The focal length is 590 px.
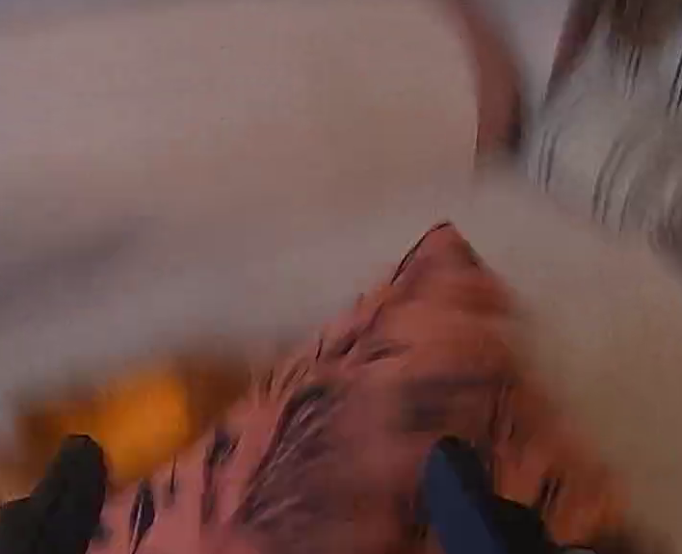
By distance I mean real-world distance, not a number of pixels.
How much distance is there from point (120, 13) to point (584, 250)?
0.500m

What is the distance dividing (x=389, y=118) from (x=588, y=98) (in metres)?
0.229

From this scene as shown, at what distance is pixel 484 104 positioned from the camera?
2.247ft

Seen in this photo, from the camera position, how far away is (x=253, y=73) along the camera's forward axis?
54.3 cm

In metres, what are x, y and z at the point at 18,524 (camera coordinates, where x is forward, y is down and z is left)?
(0.075, 0.039, 0.048)

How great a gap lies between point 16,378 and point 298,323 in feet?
0.752

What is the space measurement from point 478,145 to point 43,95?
49.1cm

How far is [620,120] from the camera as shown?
22.52 inches

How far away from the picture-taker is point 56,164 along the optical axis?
437mm

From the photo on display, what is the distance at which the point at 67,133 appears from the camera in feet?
1.455

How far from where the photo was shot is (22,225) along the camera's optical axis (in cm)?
42.8

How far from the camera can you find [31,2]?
42.1cm

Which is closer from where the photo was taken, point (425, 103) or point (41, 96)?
point (41, 96)

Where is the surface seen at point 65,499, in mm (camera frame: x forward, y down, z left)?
(85, 37, 44)

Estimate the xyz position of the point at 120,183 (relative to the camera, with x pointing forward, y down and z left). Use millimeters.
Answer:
(473, -80, 185)

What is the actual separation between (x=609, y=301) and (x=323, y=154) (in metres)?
0.315

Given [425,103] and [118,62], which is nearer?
[118,62]

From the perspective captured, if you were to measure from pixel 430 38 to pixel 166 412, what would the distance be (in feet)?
1.737

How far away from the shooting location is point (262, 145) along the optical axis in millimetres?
552

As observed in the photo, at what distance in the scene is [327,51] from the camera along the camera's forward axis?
58.4 centimetres
